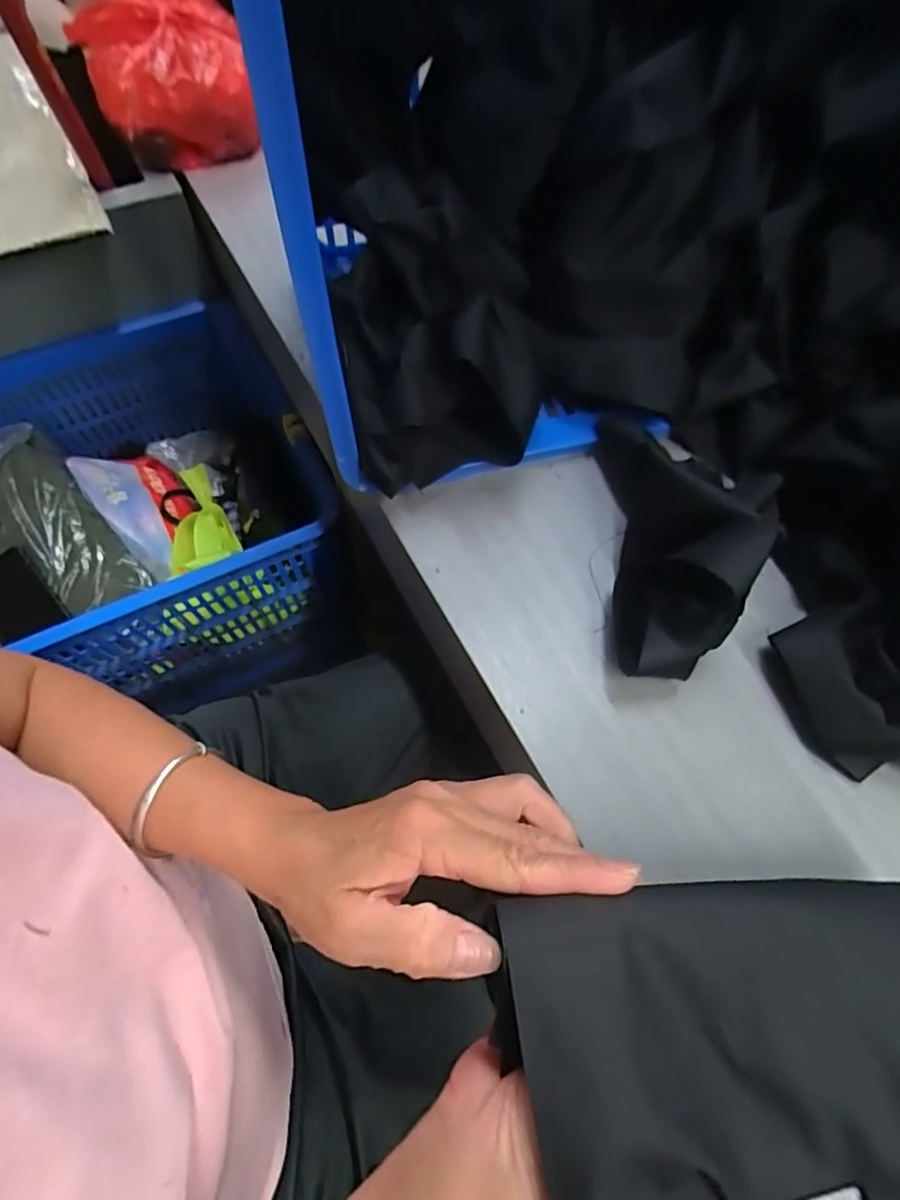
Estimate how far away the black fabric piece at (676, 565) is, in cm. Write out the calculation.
Edges: (635, 424), (635, 677)
Actual span ≈ 18.3 cm
Span in pixels = 677 - 424 = 253 px
Focal length ≈ 560 px
Distance from the camera = focal length × actual span / span in pixels = 560 × 18.3 / 253 = 40.5 cm
